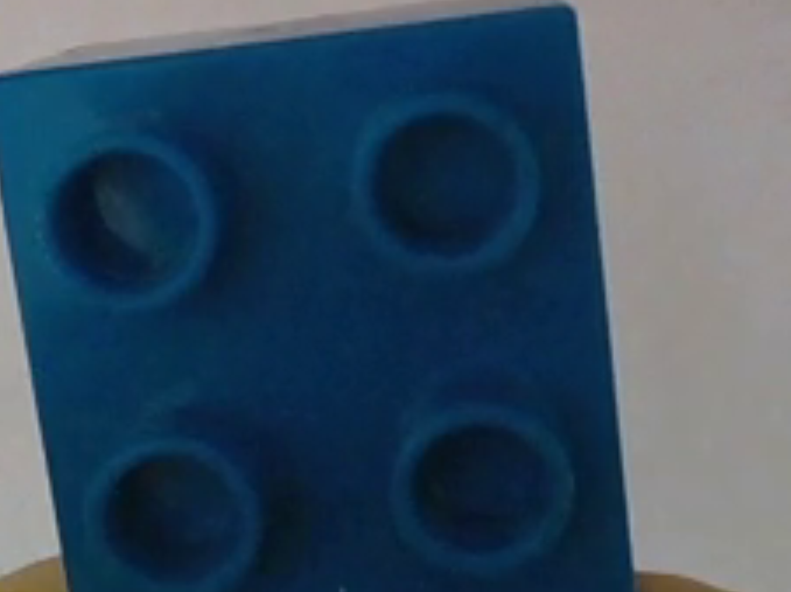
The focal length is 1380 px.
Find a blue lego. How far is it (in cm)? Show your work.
Pixel: (309, 243)
Endpoints: (51, 479), (614, 409)
Apparent size = sqrt((614 - 51)^2 + (479 - 409)^2) = 567 px
True size ≈ 3.1 cm
Depth = focal length * true size / apparent size = 1380 * 3.1 / 567 = 7.5 cm
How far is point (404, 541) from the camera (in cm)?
7.4
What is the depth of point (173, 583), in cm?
7.3
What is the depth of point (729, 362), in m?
0.180
